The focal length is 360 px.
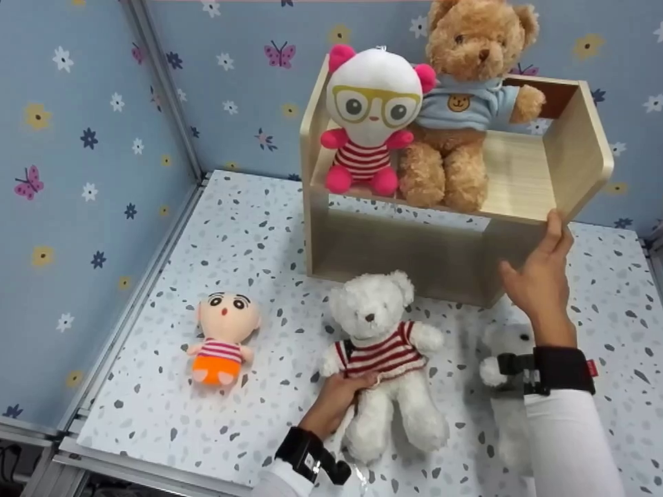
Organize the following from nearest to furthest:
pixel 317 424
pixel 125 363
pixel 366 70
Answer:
pixel 366 70 → pixel 317 424 → pixel 125 363

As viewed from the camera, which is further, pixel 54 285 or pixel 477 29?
pixel 54 285

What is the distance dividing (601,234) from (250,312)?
34.11 inches

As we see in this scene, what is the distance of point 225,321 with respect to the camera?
669 millimetres

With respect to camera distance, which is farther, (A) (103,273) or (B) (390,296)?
(A) (103,273)

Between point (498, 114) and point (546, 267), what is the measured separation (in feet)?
0.768

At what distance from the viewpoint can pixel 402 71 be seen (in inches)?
18.11

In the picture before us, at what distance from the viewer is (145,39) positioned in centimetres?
72.3

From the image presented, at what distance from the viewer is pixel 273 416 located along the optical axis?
0.658 m

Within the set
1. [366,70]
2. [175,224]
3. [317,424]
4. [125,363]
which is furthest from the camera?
[175,224]

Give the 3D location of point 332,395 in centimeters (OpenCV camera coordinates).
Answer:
(0.2, 24.5, 60.5)

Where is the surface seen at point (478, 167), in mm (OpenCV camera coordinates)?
(211, -116, 532)

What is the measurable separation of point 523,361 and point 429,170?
0.954 feet

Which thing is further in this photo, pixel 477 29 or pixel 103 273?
pixel 103 273

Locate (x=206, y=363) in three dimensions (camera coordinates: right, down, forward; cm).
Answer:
(-22.6, 20.9, 64.8)

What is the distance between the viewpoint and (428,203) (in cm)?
53.3

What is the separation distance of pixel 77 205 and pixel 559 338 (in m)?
0.798

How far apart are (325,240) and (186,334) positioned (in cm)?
37.3

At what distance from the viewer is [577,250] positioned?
891 millimetres

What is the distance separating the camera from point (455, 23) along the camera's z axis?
19.06 inches

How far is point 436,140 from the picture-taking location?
56.5cm

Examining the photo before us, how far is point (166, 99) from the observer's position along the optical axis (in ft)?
2.732

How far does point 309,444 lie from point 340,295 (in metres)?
0.241
